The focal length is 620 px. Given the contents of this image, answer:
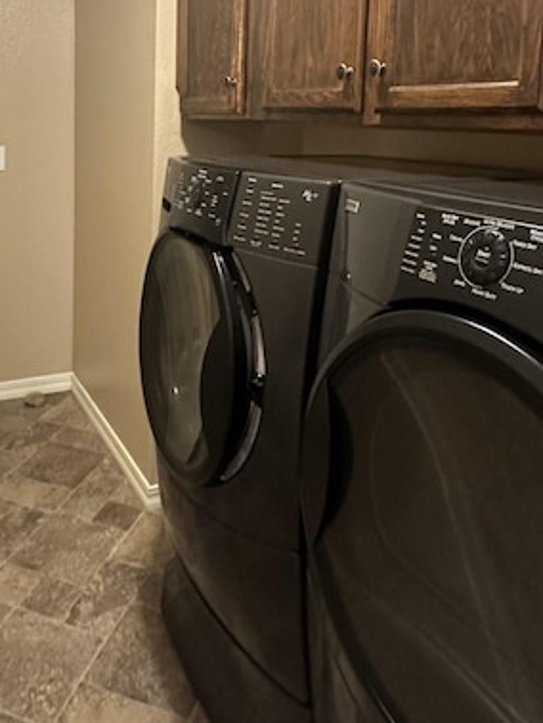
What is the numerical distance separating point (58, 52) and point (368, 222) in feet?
7.50

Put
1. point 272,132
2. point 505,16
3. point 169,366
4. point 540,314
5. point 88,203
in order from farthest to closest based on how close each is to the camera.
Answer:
point 88,203
point 272,132
point 169,366
point 505,16
point 540,314

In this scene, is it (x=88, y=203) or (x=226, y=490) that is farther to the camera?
(x=88, y=203)

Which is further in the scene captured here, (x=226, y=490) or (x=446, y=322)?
(x=226, y=490)

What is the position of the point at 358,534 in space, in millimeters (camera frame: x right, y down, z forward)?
(118, 235, 1087)

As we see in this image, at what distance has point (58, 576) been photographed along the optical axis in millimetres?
2038

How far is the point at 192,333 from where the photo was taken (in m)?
1.47

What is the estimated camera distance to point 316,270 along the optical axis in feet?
3.68

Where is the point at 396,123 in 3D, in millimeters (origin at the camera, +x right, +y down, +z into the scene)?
(258, -494, 1247)

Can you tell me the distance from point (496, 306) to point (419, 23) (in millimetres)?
645

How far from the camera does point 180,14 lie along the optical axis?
1785 mm

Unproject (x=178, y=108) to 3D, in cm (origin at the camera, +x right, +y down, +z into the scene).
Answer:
(-31, -85, 193)

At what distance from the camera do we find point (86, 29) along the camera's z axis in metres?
2.38

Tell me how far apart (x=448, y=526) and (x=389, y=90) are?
784 millimetres

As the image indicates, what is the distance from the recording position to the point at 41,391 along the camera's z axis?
3138mm

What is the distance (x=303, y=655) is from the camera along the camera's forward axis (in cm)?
134

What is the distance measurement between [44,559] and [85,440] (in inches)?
29.0

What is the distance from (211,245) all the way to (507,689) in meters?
0.85

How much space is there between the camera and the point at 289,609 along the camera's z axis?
1321 millimetres

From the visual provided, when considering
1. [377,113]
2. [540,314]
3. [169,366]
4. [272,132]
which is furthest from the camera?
[272,132]

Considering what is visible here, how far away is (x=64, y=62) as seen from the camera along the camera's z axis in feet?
8.45

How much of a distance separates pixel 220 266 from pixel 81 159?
5.67 feet
